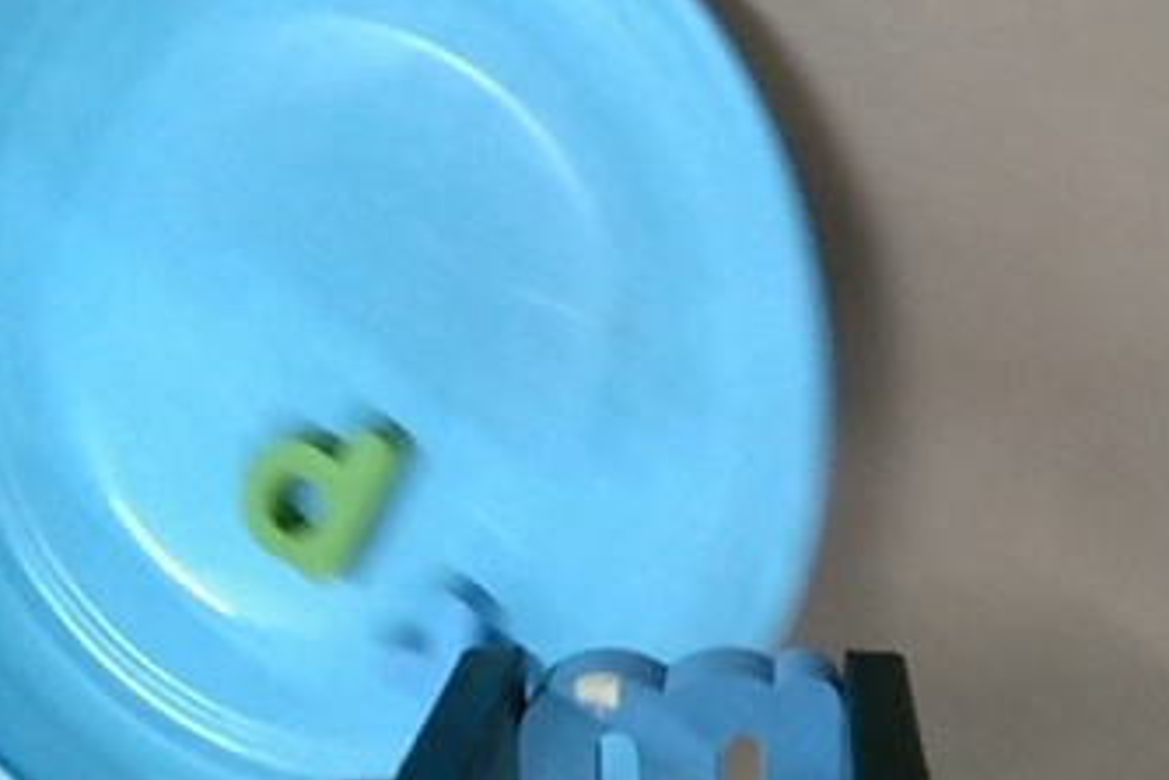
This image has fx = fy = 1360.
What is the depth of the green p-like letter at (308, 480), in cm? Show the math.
Physical size ≈ 2.5 cm
Opposite edges: (257, 455), (376, 514)
Size in pixels = √((376 − 257)² + (514 − 455)²) = 133 px
Depth = focal length × physical size ÷ size in pixels = 1360 × 2.5 ÷ 133 = 25.6 cm
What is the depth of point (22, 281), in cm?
25.7
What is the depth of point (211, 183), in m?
0.25
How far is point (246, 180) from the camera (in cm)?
24.4
